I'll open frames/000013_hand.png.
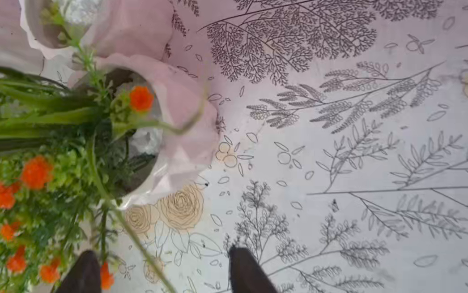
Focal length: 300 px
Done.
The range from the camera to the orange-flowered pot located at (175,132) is 156 mm.
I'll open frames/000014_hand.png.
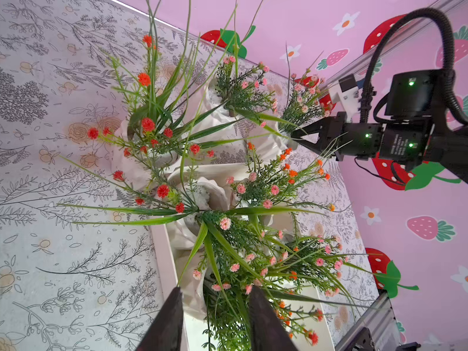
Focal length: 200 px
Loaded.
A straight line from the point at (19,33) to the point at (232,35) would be 410 mm long.
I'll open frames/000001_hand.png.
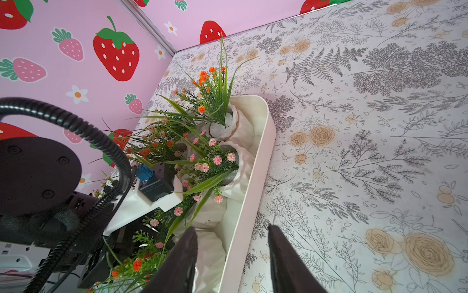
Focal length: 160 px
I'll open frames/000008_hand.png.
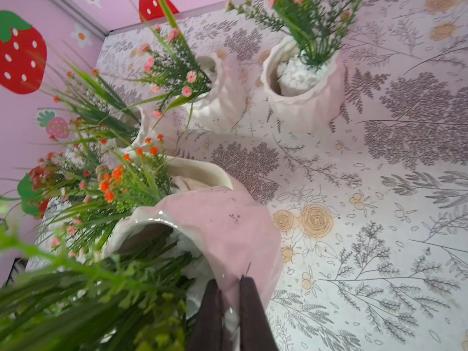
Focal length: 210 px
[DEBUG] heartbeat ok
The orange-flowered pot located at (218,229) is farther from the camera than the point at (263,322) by 31 mm.
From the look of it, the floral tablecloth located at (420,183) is 229 mm from the camera.
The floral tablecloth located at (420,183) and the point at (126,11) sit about 757 mm from each other.
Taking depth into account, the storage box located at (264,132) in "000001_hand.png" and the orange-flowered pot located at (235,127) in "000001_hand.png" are 67 mm apart.
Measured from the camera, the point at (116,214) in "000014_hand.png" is 256 mm away.
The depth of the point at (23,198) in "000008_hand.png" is 625 mm.
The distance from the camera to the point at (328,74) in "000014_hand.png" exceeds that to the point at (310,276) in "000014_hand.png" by 485 mm.
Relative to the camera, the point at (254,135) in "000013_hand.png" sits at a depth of 226 mm.
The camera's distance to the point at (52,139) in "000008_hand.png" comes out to 653 mm.
